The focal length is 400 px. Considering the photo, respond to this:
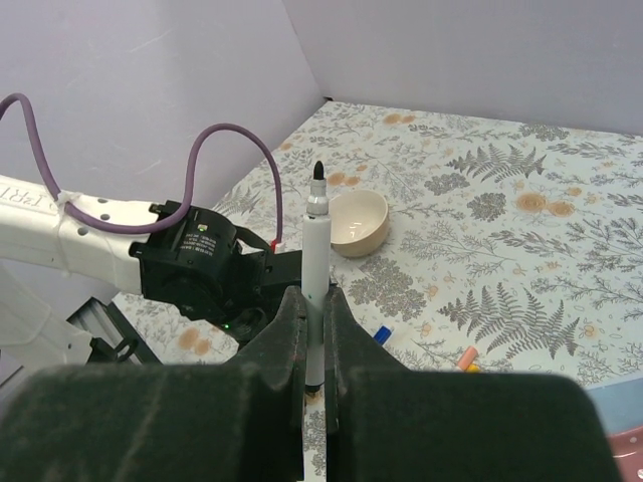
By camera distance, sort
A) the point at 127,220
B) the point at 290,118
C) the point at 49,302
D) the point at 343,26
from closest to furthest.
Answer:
the point at 127,220, the point at 49,302, the point at 343,26, the point at 290,118

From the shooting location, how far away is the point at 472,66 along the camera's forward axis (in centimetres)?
70.2

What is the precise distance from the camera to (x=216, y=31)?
813 millimetres

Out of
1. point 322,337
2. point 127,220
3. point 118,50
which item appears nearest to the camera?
point 322,337

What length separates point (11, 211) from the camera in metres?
0.289

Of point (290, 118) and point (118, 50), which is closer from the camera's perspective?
point (118, 50)

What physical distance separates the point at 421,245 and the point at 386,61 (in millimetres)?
450

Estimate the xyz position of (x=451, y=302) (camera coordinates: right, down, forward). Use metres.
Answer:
(0.170, 0.075, 0.517)

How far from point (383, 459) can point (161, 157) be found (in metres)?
0.882

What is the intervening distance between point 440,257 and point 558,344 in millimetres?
188

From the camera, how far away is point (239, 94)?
2.933ft

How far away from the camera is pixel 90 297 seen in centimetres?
82.1

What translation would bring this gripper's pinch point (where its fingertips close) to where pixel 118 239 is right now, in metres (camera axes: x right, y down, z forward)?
(-0.157, -0.024, 0.156)

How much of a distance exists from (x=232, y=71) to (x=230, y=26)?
0.089m

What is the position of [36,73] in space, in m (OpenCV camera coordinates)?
(-0.465, -0.280, 0.636)

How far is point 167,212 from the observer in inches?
12.89

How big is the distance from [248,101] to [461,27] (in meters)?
0.481

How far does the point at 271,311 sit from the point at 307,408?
0.664ft

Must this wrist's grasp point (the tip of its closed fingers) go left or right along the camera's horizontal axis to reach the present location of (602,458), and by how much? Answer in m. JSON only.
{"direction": "right", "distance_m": 0.023}

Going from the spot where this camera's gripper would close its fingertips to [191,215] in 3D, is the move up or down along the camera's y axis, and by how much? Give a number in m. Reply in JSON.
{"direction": "up", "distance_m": 0.045}

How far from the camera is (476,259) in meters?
0.546

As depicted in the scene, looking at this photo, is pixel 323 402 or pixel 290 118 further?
pixel 290 118

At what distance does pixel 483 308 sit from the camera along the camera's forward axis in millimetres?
495

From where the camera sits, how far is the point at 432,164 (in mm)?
713

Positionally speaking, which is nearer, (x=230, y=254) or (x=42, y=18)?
(x=230, y=254)

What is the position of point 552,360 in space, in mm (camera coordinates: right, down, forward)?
(251, 126, 426)

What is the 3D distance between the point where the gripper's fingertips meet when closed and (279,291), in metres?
0.194
